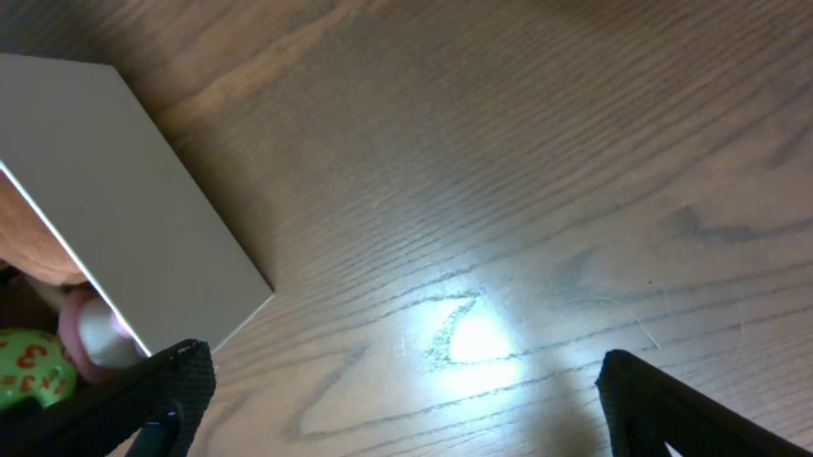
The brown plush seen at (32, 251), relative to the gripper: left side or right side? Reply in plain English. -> Hmm, left.
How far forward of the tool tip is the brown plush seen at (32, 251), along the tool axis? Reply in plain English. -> Roughly 0.120 metres.
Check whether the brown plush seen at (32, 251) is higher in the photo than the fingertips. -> Yes.
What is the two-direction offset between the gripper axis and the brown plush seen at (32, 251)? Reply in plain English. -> It's 0.199 metres left and 0.032 metres down.
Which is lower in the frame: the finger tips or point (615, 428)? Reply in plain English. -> Point (615, 428) is lower in the frame.
